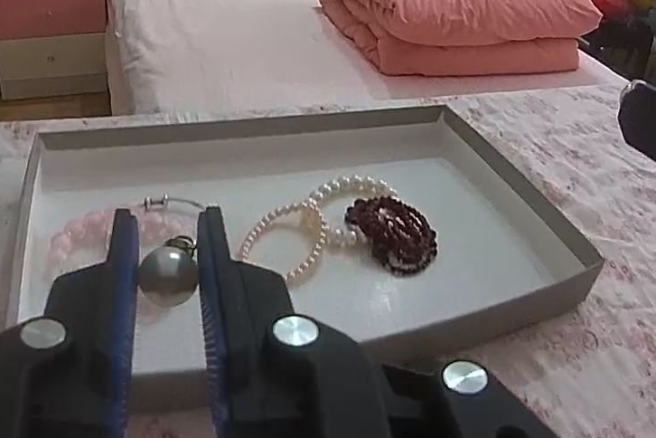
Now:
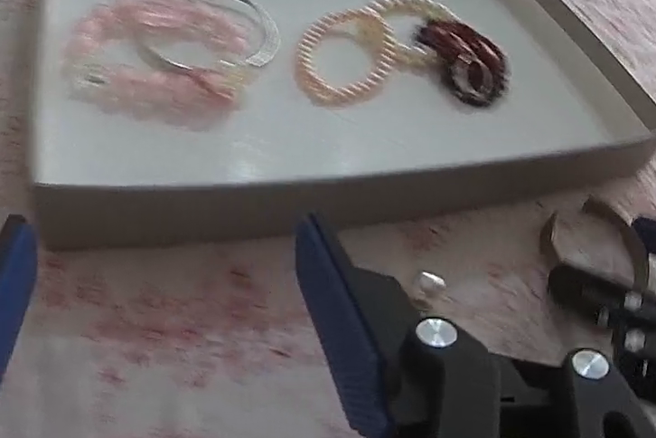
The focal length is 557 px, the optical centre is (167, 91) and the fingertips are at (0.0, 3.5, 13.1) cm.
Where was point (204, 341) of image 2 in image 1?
out of view
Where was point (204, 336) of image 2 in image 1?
out of view
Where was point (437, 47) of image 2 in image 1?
[367, 228]
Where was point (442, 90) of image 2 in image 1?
[372, 266]
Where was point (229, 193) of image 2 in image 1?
[168, 377]
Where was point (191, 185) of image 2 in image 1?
[137, 374]
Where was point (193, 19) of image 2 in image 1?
[150, 227]
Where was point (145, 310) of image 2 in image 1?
out of view
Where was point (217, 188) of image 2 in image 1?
[158, 375]
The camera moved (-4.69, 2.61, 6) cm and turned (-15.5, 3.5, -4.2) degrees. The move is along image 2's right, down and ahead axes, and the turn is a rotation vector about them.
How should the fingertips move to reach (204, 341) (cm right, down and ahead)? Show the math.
Same point in image 1: out of view, so can't triangulate
Depth ≈ 16.3 cm
Right of the camera ≈ 1.2 cm
Down from the camera ≈ 7.9 cm
From the fingertips = (right, down, depth) - fingertips = (1.2, 7.9, 16.3) - (0.0, 3.5, 13.1) = (1.2, 4.4, 3.2) cm
Would closing now pinch that exact spot? no
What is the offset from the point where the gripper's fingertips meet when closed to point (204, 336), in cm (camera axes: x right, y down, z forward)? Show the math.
Same point in image 1: out of view, so can't triangulate
Depth ≈ 16.5 cm
Right of the camera ≈ 1.2 cm
Down from the camera ≈ 7.8 cm
From the fingertips = (right, down, depth) - fingertips = (1.2, 7.8, 16.5) - (0.0, 3.5, 13.1) = (1.2, 4.3, 3.4) cm
Would closing now pinch that exact spot? no
